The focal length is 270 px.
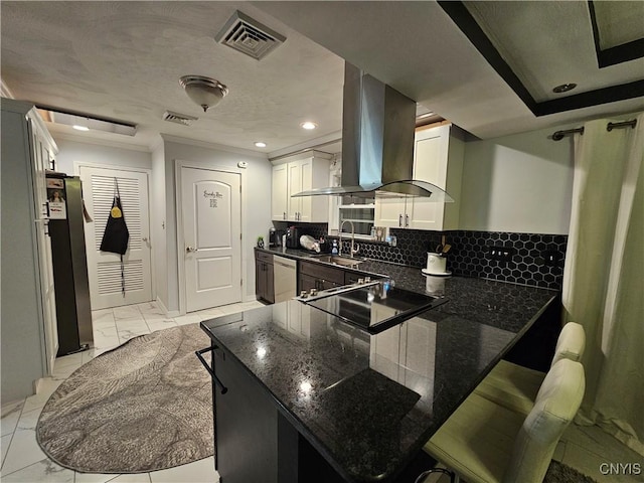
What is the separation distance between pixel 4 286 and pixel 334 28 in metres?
2.71

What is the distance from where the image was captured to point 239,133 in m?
3.33

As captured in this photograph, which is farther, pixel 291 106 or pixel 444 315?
pixel 291 106

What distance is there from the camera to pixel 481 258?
2.42 m

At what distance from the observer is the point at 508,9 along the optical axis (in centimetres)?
105

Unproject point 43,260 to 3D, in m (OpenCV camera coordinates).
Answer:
(-2.17, 0.14, 2.11)

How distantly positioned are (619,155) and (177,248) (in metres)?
4.33

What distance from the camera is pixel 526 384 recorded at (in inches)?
55.3

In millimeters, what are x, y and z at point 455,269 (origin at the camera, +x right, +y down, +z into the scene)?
(1264, 262, 2572)

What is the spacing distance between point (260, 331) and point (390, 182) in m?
1.00

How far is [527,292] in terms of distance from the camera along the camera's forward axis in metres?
2.00

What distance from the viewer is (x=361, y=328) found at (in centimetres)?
130

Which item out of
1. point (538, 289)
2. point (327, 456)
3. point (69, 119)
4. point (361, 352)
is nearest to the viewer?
point (327, 456)

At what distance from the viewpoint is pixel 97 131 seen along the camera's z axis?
3332mm

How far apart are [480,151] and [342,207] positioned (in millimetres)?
1729

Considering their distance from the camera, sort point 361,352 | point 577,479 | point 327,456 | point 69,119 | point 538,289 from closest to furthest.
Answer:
point 327,456 < point 361,352 < point 577,479 < point 538,289 < point 69,119

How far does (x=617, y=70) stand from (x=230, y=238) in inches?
162

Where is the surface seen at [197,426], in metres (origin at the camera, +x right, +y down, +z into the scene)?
(-0.85, 1.26, 1.85)

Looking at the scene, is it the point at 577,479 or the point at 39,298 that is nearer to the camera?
the point at 577,479

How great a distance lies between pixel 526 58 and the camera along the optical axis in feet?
4.36

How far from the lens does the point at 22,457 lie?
62.6 inches

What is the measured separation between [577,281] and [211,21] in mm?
2708

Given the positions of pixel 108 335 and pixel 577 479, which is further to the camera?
pixel 108 335
